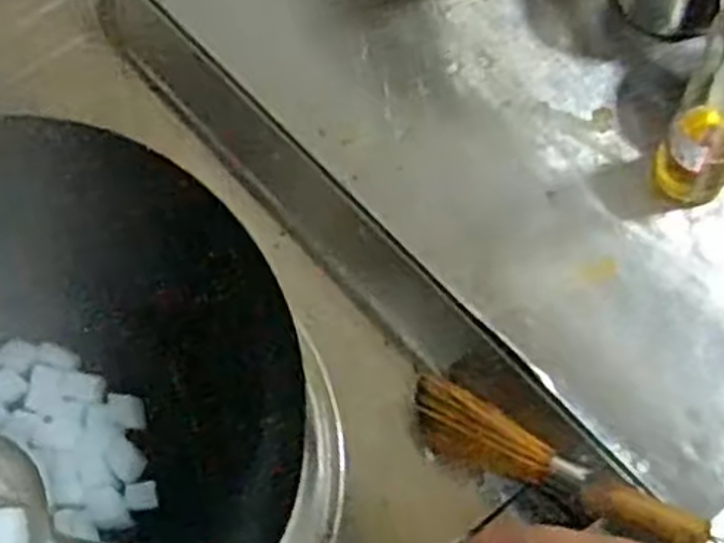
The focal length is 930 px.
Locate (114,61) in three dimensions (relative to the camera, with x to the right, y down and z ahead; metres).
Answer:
(-0.222, -0.184, 0.891)

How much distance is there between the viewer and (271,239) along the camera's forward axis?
2.711ft

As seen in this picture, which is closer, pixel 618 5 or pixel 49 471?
pixel 49 471

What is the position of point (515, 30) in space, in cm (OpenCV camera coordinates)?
(13.7, -20.6, 84.5)

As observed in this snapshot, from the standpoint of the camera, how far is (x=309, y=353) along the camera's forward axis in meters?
0.75

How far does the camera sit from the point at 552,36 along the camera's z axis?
0.96 m

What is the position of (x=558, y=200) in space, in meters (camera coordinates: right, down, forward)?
(0.164, -0.055, 0.776)

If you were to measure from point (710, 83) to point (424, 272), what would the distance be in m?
0.26

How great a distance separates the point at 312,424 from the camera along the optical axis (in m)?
0.71

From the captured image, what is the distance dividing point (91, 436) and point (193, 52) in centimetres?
35.7

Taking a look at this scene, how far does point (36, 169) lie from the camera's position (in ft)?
2.29

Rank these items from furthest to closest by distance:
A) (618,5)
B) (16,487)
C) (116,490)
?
(618,5) → (116,490) → (16,487)

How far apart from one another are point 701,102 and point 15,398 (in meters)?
0.57

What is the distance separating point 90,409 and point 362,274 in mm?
241

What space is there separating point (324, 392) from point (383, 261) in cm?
11.7

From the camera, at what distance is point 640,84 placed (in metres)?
0.89

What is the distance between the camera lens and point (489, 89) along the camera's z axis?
2.740 ft

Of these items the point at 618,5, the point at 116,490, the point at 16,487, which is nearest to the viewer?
the point at 16,487

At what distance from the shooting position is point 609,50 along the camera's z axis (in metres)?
0.92

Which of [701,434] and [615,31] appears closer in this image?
[701,434]

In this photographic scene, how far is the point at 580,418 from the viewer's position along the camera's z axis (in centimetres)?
68.4

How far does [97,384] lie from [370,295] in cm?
22.7
